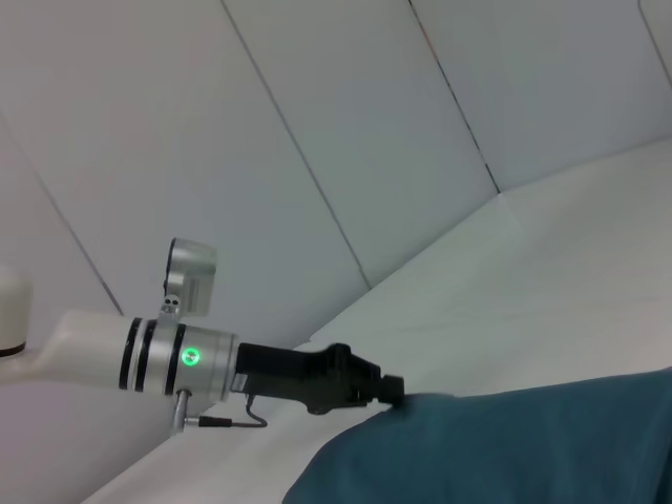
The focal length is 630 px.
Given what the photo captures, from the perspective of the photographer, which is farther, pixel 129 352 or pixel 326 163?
pixel 326 163

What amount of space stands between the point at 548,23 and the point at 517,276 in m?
0.571

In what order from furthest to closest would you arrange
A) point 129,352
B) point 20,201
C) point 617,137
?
1. point 617,137
2. point 20,201
3. point 129,352

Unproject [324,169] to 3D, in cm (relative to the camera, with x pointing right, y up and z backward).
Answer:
(-3.0, 15.4, -114.7)

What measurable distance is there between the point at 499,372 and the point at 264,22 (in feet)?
2.654

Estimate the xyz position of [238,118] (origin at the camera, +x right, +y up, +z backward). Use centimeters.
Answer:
(-17.3, 23.0, -107.2)

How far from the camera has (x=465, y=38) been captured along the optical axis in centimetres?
125.6

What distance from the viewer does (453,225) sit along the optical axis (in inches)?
50.60

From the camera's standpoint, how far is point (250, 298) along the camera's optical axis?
1034 millimetres

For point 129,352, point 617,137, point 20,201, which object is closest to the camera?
point 129,352

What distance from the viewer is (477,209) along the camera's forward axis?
1.326 metres

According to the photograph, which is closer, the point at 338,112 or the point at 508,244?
the point at 508,244

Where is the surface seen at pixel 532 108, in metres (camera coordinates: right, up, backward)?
(0.364, 0.279, -1.220)

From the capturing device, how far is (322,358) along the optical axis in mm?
503

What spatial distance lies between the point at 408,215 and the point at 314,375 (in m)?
0.767

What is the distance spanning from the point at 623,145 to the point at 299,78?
1.917 ft

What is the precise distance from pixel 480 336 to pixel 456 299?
16.1cm

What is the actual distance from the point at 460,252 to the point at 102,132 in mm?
587

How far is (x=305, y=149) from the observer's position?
1.130 m

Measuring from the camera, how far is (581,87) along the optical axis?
1.137 metres

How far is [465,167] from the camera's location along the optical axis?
4.357ft

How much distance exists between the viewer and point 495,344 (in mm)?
619
